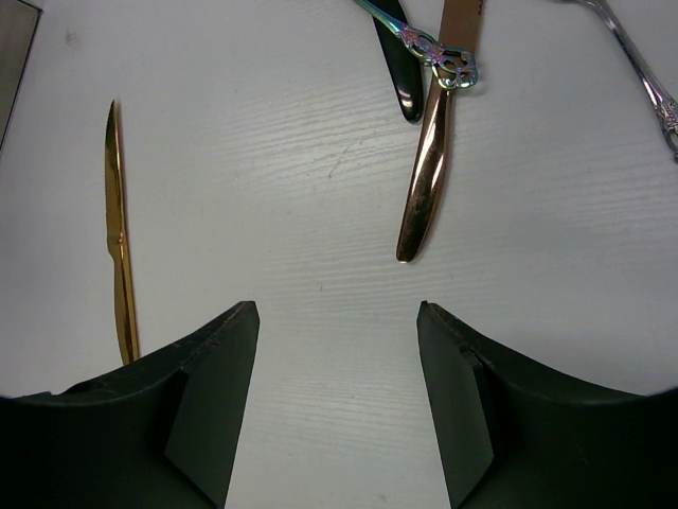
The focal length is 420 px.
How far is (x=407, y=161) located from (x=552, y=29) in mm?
91

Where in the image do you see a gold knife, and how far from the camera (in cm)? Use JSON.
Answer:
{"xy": [119, 245], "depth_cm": 32.7}

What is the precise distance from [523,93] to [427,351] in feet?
0.474

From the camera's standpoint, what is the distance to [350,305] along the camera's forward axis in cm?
24.9

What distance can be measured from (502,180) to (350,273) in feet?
0.319

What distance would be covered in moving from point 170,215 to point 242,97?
4.00 inches

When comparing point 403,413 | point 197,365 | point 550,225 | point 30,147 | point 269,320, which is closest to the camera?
point 197,365

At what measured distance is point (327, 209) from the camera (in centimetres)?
25.1

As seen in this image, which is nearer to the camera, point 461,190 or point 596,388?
point 596,388

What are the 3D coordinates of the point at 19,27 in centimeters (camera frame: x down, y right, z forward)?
(-19.9, -27.8, 36.4)

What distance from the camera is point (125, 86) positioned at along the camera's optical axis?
31.9 cm

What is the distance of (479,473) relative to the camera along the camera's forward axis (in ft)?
0.272

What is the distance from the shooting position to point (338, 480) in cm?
25.8

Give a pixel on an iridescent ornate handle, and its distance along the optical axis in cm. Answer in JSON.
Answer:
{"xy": [436, 53], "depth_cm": 21.1}

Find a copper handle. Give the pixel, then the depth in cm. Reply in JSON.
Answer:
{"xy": [428, 159], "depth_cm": 21.9}

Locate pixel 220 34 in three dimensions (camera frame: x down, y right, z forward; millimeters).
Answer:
(-147, -77, 278)

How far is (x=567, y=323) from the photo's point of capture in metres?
0.200

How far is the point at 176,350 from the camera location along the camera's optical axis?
9.7 cm

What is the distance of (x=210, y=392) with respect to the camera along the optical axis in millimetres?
97

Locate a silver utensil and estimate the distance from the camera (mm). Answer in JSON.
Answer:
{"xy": [642, 70], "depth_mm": 181}

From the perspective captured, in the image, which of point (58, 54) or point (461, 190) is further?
point (58, 54)
